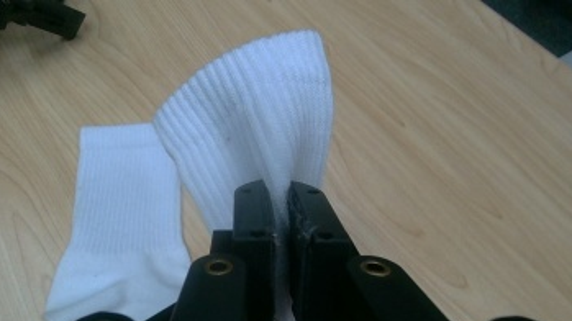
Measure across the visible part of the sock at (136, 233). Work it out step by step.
Actual span ≈ 7.2 cm
Edge pixels: (74, 221), (182, 243)
Span in pixels = √((182 − 74)² + (243 − 221)²) = 110 px
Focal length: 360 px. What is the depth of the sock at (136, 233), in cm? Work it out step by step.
Depth = focal length × actual span / span in pixels = 360 × 7.2 / 110 = 23.6 cm
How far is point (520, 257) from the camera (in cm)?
24.9
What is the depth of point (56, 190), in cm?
24.2
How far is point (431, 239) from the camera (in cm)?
24.9
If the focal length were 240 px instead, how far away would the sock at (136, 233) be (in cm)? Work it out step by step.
Depth = focal length × actual span / span in pixels = 240 × 7.2 / 110 = 15.7 cm
